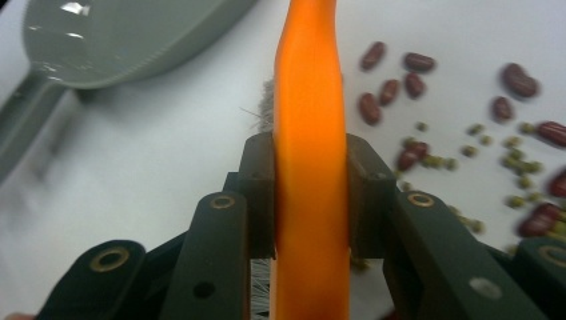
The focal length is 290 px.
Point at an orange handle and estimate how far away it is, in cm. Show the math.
Location: (311, 264)
Edge pixels: (276, 159), (345, 160)
Size in pixels = √((345 - 276)² + (160 - 159)²) = 69 px
Real size ≈ 2.1 cm
Depth = focal length · real size / size in pixels = 290 · 2.1 / 69 = 8.8 cm
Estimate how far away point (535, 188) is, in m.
0.114
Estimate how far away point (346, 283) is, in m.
0.085
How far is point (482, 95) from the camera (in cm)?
12.9
